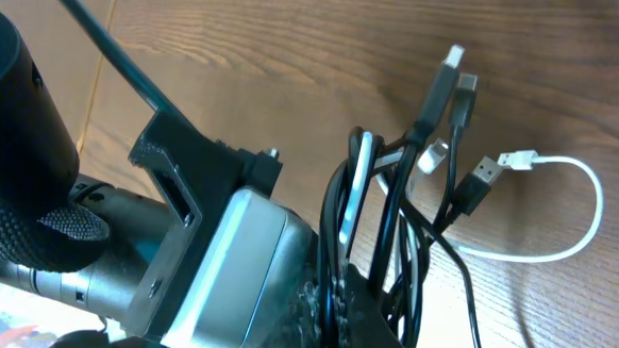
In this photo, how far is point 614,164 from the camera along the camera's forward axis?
0.217 m

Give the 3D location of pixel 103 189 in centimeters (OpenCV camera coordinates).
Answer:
(-9.7, 0.7, 16.4)

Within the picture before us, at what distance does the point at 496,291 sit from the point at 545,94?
15.0 cm

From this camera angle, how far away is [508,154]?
0.250 m

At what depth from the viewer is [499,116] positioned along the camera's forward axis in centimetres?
26.3

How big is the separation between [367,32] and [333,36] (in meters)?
0.044

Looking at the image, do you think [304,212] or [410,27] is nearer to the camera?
[410,27]

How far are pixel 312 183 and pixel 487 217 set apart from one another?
17.9cm

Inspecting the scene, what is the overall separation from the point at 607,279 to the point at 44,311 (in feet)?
3.916

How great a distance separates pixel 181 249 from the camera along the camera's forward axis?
0.287 ft

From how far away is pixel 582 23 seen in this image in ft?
0.769

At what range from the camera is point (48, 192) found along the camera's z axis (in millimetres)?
123

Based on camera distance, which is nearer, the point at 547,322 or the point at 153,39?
the point at 547,322

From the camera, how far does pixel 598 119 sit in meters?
0.224

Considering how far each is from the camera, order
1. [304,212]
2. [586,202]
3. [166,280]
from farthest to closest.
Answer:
[304,212] > [586,202] > [166,280]

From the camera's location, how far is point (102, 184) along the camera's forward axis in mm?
167

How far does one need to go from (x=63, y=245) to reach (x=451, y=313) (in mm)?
265

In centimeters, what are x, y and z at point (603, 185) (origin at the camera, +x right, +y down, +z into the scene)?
(19.3, 0.8, 21.9)

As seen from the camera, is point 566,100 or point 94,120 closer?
point 566,100

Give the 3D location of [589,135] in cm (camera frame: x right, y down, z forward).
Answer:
(19.0, -2.6, 22.6)

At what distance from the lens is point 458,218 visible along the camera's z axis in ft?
0.905

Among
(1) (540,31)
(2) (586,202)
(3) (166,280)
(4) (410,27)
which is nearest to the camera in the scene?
(3) (166,280)

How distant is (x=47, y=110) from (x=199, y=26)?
502 mm
